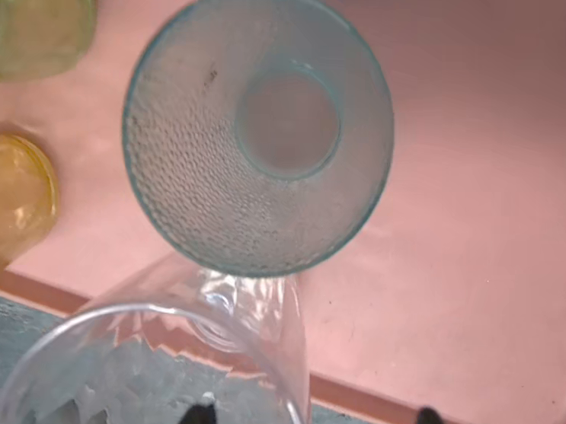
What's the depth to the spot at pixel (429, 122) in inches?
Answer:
About 9.9 in.
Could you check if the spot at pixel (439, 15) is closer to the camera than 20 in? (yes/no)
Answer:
Yes.
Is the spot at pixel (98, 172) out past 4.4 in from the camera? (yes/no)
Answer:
Yes.
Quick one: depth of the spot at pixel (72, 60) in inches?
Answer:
About 10.0 in.
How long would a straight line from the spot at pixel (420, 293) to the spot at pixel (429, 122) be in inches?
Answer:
About 3.3 in.
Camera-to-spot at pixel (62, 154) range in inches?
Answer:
About 10.7 in.
